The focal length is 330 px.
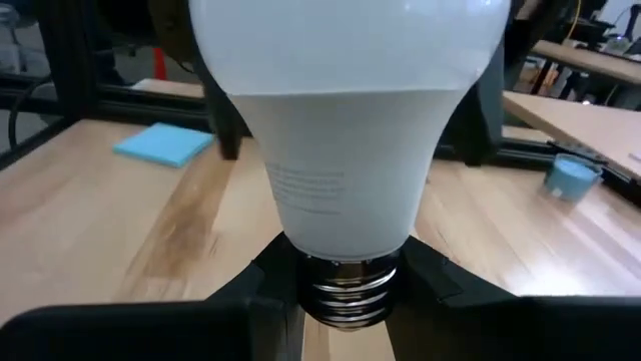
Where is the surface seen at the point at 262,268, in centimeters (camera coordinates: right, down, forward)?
(-1.2, 2.0, 7.1)

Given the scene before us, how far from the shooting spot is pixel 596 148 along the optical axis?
1.882 feet

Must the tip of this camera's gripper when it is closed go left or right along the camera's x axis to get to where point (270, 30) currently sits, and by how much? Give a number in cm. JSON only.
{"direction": "left", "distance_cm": 1.8}

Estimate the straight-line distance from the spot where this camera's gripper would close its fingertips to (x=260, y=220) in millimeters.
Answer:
189

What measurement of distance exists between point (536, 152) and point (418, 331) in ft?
1.738

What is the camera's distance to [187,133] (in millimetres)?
388

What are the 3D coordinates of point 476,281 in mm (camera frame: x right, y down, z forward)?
(32, 21, 66)

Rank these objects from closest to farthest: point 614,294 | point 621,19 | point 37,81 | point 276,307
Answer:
1. point 276,307
2. point 614,294
3. point 37,81
4. point 621,19

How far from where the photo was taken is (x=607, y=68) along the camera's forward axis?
202.3 centimetres

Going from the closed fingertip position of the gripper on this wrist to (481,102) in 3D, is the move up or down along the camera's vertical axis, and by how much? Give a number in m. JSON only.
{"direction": "up", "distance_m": 0.038}

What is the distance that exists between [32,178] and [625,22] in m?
4.310

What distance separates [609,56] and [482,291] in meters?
3.589

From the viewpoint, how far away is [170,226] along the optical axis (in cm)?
26.4

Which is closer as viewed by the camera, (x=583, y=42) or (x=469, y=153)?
(x=469, y=153)

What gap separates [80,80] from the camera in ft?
1.237

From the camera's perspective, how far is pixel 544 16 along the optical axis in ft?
0.446

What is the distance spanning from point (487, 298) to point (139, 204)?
0.949 feet

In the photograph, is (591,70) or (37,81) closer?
(37,81)

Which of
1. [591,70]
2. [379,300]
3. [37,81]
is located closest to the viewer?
[379,300]

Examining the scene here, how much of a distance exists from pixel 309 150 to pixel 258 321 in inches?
1.31

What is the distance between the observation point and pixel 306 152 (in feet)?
0.209

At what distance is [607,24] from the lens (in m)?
3.074

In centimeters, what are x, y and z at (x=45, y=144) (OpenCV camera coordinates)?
(-28.4, -3.4, 33.5)

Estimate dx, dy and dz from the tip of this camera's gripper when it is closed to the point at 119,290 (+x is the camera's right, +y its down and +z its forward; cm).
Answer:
(-13.8, 5.4, 9.8)

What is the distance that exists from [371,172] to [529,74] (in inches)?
195.81

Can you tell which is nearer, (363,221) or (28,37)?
(363,221)

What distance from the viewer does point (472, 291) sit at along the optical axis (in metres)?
0.062
